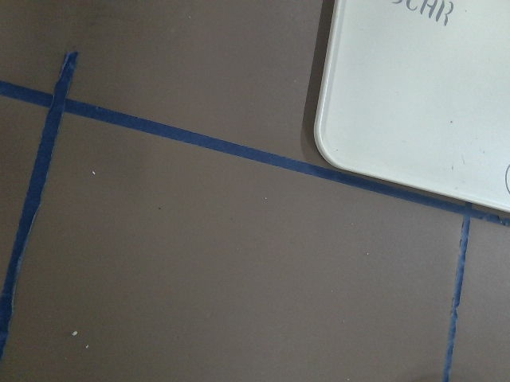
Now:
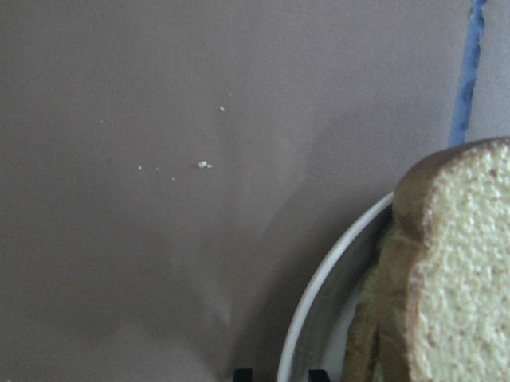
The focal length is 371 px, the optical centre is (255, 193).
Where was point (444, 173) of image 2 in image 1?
out of view
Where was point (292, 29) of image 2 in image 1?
[376, 337]
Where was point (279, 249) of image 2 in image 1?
out of view
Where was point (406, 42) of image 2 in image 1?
[423, 332]
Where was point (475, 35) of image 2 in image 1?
[453, 321]
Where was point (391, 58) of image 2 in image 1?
[416, 341]
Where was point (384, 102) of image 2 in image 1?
[413, 362]
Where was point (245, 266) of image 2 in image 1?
out of view
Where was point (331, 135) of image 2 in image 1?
out of view
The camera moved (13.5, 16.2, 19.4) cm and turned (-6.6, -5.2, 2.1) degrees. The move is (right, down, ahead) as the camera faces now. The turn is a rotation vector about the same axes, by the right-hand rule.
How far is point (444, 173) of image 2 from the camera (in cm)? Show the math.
In image 1: out of view, so can't triangulate
Depth ≈ 12.5 cm
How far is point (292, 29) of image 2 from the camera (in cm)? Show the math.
In image 1: (376, 337)
Lens distortion: small
Corrected for the turn = (376, 337) rotated by (6.6, 5.2, -2.1) degrees = (414, 289)
Shift in y = 289 - 29 = 260 px
Pixels from centre = 289 - 193 = 96 px
Depth = (focal length × move down - pixels from centre × move ahead) / shift = (371 × 16.2 - 96 × 19.4) / 260 = (6010.2 - 1862.4) / 260 = 4147.8 / 260 = 16.0 cm
